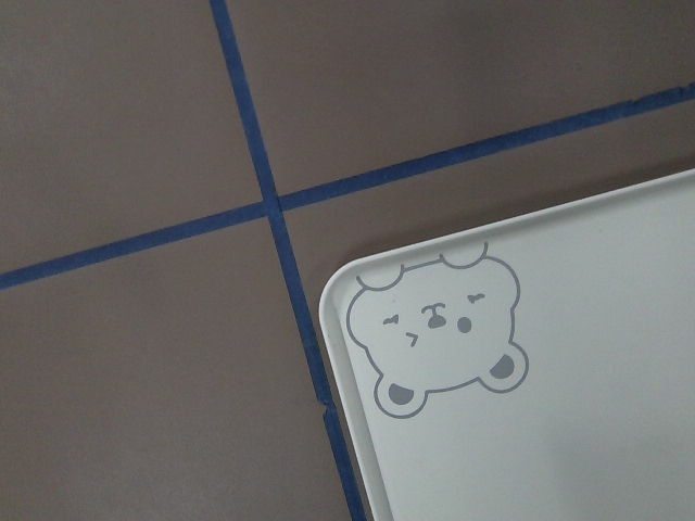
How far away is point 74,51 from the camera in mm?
314

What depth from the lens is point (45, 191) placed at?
32.4cm

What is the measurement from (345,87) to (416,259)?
0.382 ft

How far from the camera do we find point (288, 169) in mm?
320

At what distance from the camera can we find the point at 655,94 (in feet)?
1.018

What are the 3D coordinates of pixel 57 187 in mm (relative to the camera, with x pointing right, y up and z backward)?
(-187, 49, -324)

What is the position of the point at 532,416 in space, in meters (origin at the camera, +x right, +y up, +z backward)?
(0.120, -0.099, -0.328)

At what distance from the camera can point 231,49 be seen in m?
0.313

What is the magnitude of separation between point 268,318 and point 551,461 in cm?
20.7

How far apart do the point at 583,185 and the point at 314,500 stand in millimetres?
271

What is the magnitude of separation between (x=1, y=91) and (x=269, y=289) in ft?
0.691

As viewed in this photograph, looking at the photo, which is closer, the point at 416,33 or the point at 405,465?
the point at 416,33

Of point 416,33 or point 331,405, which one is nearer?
point 416,33

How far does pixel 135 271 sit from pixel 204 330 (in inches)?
2.31

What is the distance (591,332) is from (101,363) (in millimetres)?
319

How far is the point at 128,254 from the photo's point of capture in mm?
327

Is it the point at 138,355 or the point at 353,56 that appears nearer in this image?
the point at 353,56

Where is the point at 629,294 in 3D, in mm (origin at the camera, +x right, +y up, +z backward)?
(178, -20, -319)

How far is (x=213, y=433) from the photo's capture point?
13.29 inches

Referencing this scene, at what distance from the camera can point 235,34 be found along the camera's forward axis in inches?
12.26

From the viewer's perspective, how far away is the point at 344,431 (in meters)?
0.335
